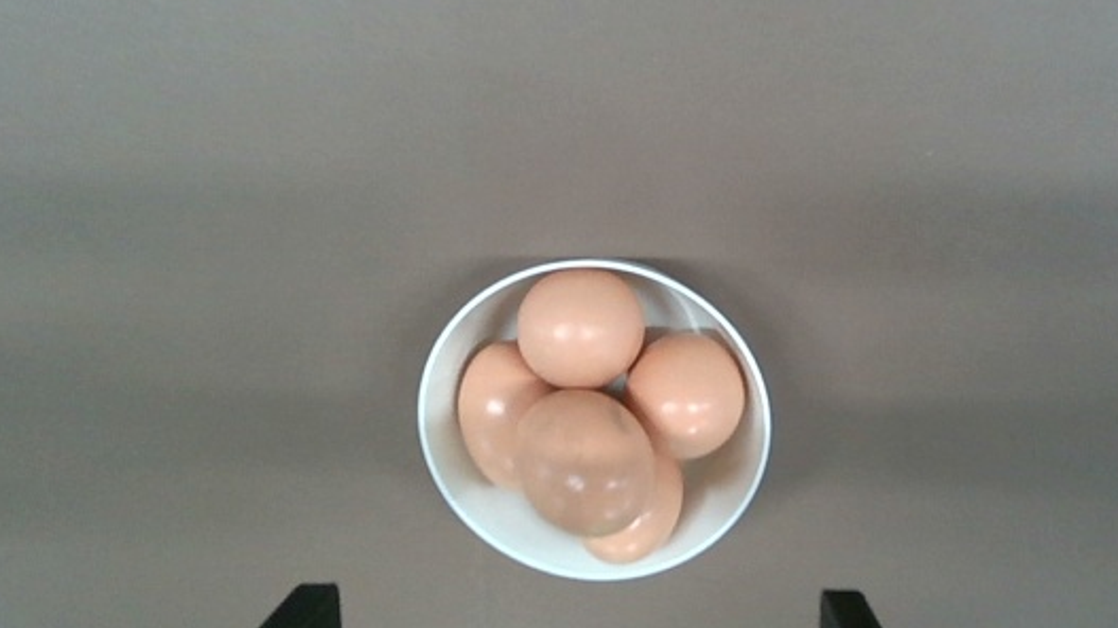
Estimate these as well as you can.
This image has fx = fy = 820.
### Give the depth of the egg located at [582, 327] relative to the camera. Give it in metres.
About 0.261 m

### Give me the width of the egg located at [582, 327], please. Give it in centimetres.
About 4.1 cm

